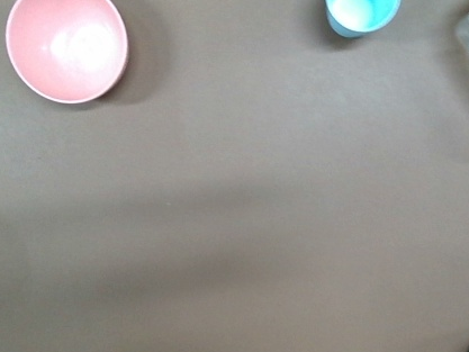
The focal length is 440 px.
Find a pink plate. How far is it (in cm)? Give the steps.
Position in the image: (68, 46)
Opposite edges: (14, 66), (118, 14)
Apparent span = sqrt((118 - 14)^2 + (66 - 14)^2) = 116 px
Real span: about 13.4 cm
Distance from the camera = focal length * real span / apparent span = 440 * 13.4 / 116 = 50.8 cm
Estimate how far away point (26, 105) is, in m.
0.548
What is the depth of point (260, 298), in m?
0.590
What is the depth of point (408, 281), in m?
0.584
